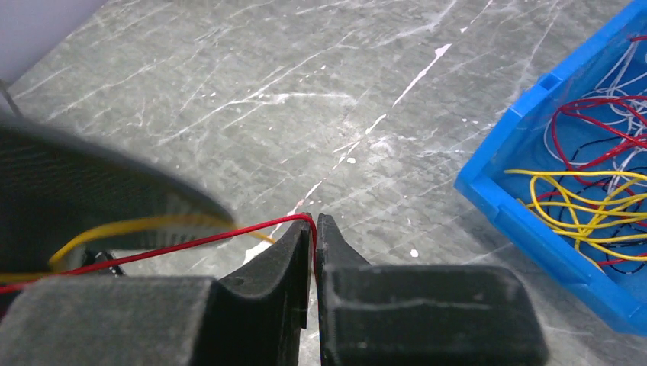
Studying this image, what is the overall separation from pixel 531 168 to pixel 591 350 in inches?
5.92

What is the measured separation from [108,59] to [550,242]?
23.36 inches

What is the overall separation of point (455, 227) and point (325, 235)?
22.2 cm

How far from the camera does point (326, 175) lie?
348 millimetres

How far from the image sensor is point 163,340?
30 millimetres

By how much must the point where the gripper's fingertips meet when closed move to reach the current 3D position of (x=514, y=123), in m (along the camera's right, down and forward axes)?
(0.127, -0.057, 0.067)

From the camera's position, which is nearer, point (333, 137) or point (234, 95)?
point (333, 137)

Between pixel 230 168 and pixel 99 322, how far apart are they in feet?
1.174

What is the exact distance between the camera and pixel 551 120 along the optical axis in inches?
11.94

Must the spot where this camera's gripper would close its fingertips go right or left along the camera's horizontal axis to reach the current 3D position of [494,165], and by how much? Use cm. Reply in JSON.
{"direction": "right", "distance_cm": 13.9}

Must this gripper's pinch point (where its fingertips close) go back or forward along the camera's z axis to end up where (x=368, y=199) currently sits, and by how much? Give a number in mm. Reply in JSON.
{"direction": "forward", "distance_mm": 180}

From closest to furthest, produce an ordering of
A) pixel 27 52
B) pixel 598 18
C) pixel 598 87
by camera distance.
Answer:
pixel 598 87, pixel 598 18, pixel 27 52

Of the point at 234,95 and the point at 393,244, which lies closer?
the point at 393,244

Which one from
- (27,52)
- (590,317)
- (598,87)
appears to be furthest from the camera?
(27,52)

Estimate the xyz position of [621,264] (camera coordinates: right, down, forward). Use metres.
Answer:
(0.226, 0.065, 0.253)

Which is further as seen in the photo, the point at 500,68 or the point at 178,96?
the point at 178,96

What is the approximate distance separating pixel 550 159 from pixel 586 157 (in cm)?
2.9

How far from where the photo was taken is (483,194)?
0.833 feet

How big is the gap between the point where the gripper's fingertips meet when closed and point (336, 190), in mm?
191

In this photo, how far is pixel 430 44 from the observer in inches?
14.83

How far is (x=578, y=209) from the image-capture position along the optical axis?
0.274 metres

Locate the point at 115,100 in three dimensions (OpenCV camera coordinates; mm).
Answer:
(-297, -113, 456)

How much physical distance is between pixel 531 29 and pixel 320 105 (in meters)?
0.245

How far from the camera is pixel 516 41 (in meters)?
0.355

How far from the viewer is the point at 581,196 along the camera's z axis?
11.16 inches

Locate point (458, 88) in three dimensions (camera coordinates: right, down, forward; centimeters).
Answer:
(13.7, -9.9, 35.0)

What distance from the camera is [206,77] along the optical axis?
43.3cm
